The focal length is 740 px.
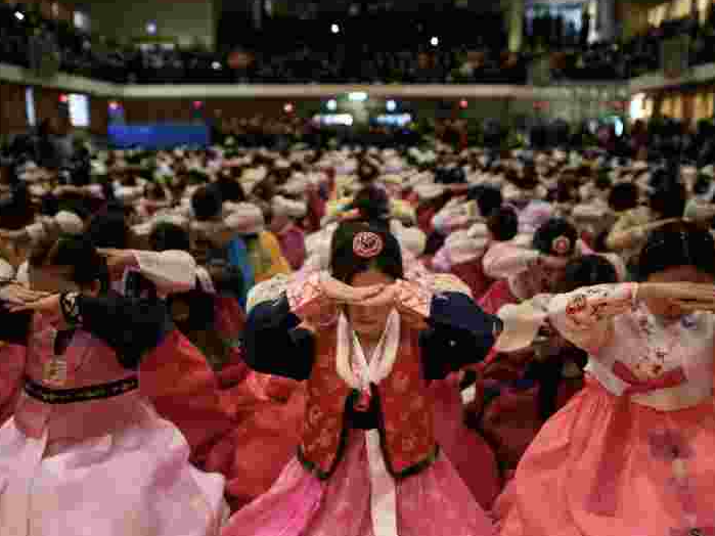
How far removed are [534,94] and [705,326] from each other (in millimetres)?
22414

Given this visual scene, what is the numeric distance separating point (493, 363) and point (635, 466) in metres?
1.28

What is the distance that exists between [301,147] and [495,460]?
1666 cm

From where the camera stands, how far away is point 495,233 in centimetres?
432

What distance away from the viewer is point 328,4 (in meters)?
30.7

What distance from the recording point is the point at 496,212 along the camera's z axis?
4.39 m

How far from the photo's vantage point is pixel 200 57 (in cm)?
2435

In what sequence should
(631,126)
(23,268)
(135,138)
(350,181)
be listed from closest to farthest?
1. (23,268)
2. (350,181)
3. (631,126)
4. (135,138)

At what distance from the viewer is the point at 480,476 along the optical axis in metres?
2.88

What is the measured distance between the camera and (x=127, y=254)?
2.50 m

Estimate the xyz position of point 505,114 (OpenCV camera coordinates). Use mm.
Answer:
(5309, -5511, 26585)

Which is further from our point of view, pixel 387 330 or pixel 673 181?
pixel 673 181

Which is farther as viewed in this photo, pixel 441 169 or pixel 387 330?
pixel 441 169

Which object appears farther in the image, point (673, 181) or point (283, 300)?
point (673, 181)

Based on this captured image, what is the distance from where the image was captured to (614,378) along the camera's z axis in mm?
2131

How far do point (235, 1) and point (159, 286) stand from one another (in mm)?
30024

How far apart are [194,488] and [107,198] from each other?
14.5 ft

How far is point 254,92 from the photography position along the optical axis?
24046mm

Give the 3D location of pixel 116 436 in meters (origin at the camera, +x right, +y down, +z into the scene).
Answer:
(-0.79, 0.55, 2.42)

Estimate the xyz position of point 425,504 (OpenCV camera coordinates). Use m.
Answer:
(0.20, 0.68, 2.14)

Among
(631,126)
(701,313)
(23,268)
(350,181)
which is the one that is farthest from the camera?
(631,126)

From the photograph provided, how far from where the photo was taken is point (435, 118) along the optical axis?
27.4 m

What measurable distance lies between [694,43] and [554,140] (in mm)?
4041
